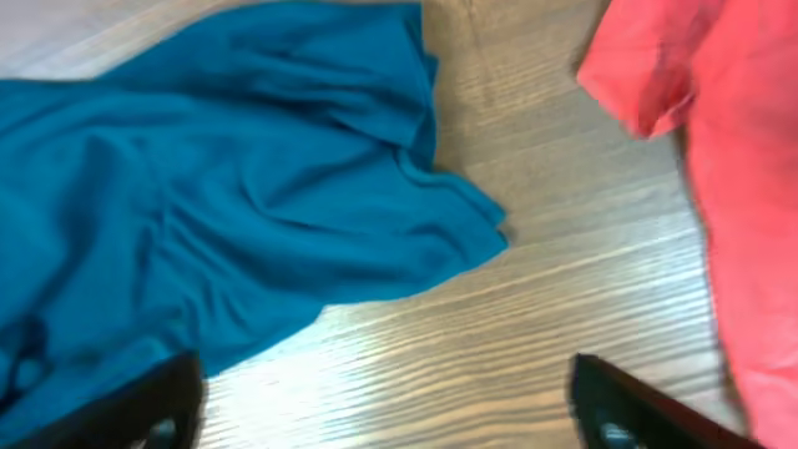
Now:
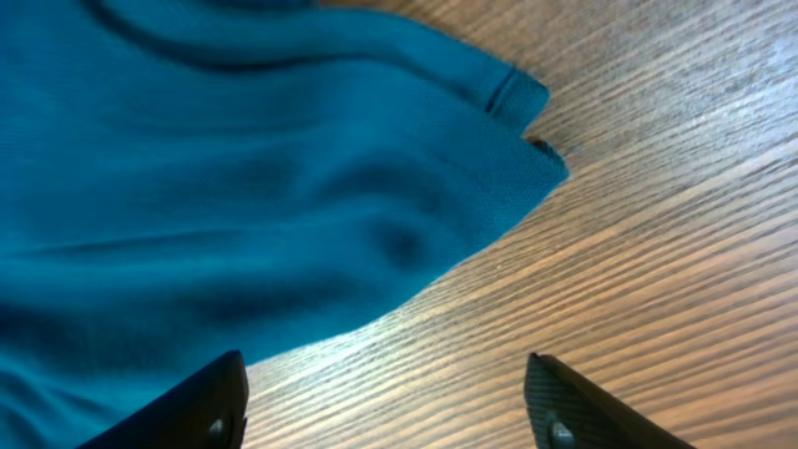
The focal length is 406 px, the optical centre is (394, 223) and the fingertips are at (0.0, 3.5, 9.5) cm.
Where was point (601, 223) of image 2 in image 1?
[521, 274]
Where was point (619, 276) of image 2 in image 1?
[524, 303]
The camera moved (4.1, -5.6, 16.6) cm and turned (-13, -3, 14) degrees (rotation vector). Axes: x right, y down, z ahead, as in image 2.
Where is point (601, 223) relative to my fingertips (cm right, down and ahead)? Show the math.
In image 1: (521, 274)
Lens distortion: small
Without the rotation = (521, 274) rotated by (13, 3, -14) degrees = (543, 147)
Disparity in y = 147 - 223 = -76 px
Pixels from centre = 147 - 223 = -76 px
Depth = (focal length * move down - pixels from centre * move ahead) / disparity = (406 * (-5.6) - (-76) * 16.6) / (-76) = (-2273.6 - (-1261.6)) / (-76) = -1012 / (-76) = 13.3 cm
Right of the camera = (x - centre x) * depth / focal length = (601 - 394) * 13.3 / 406 = 6.8 cm
Down from the camera = (y - centre y) * depth / focal length = (223 - 223) * 13.3 / 406 = 0.0 cm
Offset = (right, down, depth) - fingertips = (6.8, 0.0, 13.3) - (0.0, 3.5, 9.5) = (6.8, -3.5, 3.8) cm
Between the fingers? no
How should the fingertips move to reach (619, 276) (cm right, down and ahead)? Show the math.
In image 1: (524, 303)
Lens distortion: small
Without the rotation = (524, 303) rotated by (13, 3, -14) degrees = (551, 175)
Disparity in y = 175 - 276 = -101 px
Pixels from centre = 175 - 223 = -48 px
Depth = (focal length * move down - pixels from centre * move ahead) / disparity = (406 * (-5.6) - (-48) * 16.6) / (-101) = (-2273.6 - (-796.8)) / (-101) = -1476.8 / (-101) = 14.6 cm
Right of the camera = (x - centre x) * depth / focal length = (619 - 394) * 14.6 / 406 = 8.1 cm
Down from the camera = (y - centre y) * depth / focal length = (276 - 223) * 14.6 / 406 = 1.9 cm
Offset = (right, down, depth) - fingertips = (8.1, 1.9, 14.6) - (0.0, 3.5, 9.5) = (8.1, -1.6, 5.1) cm
Between the fingers? no
